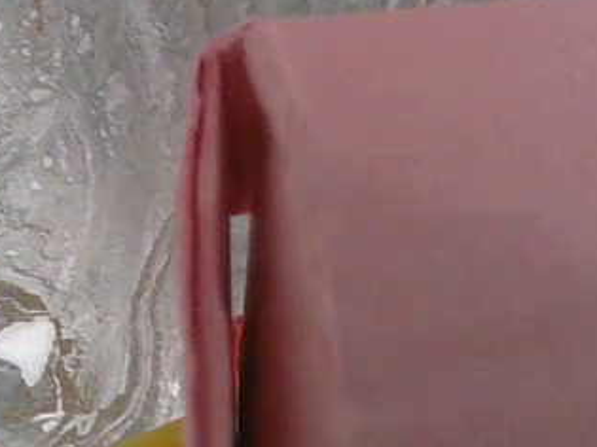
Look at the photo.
- range to the spot at (247, 10) (centimetres): 21.1
- larger camera distance the spot at (0, 8) or the spot at (72, 351): spot at (72, 351)
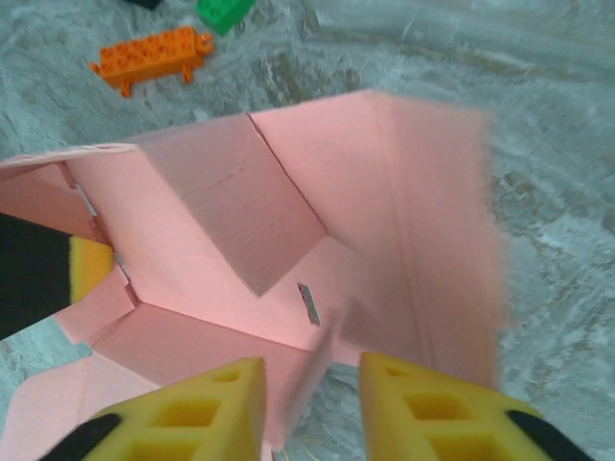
- range to the spot at (317, 51) (centimetres): 34.1
- larger camera distance the spot at (288, 149) or the spot at (133, 253): spot at (133, 253)
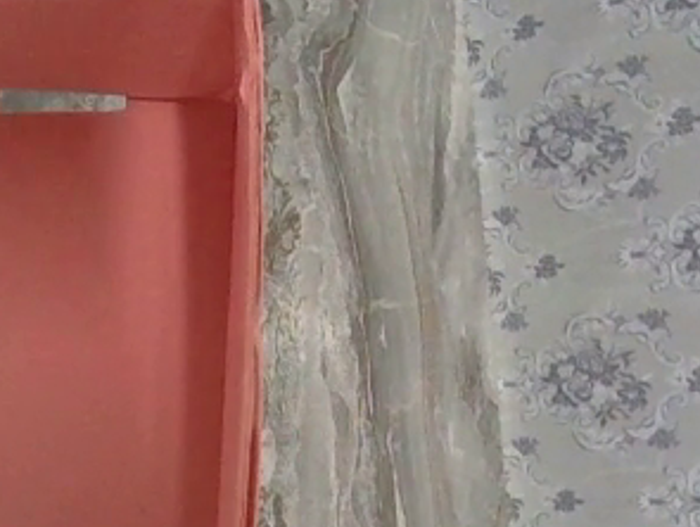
- range to the spot at (72, 124) (centimetres): 13.3
- larger camera distance the spot at (359, 233) or the spot at (482, 392): spot at (482, 392)
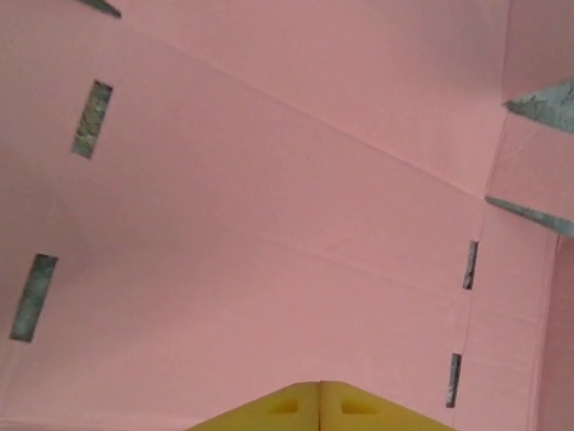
- range to the spot at (448, 106) (centimetres): 19.6
- larger camera distance the spot at (470, 339) or the spot at (228, 186): spot at (470, 339)
